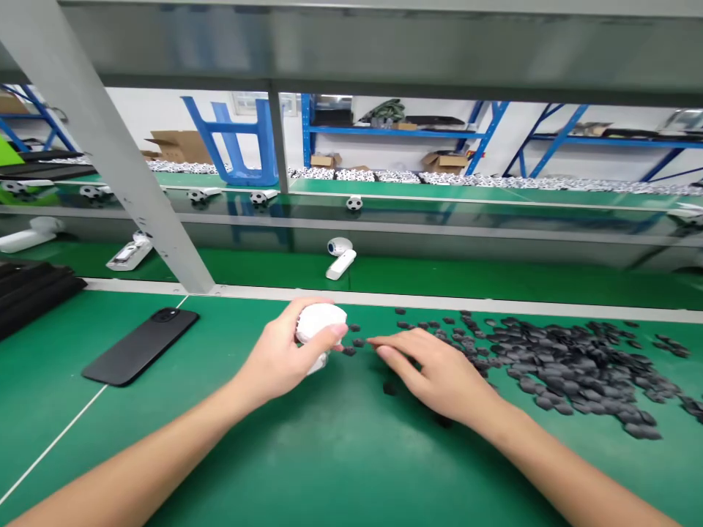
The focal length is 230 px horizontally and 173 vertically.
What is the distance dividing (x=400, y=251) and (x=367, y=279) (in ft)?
0.64

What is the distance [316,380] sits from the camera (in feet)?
1.04

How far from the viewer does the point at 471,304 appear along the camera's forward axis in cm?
47.9

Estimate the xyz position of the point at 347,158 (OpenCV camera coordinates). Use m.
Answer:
(-0.058, -1.660, 2.747)

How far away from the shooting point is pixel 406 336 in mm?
300

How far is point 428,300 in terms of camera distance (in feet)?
1.54

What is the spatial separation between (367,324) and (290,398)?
18.2cm

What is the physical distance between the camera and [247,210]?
4.821 feet

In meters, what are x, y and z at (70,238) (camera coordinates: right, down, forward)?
(-0.867, -0.104, 0.625)

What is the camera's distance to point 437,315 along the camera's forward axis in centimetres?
44.4

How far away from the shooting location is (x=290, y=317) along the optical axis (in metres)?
0.24

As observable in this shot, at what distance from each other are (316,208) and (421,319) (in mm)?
752

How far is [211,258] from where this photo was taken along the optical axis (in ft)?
2.64

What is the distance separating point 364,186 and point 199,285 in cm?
210.2

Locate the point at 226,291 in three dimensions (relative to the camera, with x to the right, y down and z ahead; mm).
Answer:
(-250, 75, 434)

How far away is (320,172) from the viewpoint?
2.21 metres

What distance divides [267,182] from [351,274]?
2.903ft

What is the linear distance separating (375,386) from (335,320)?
0.537 ft
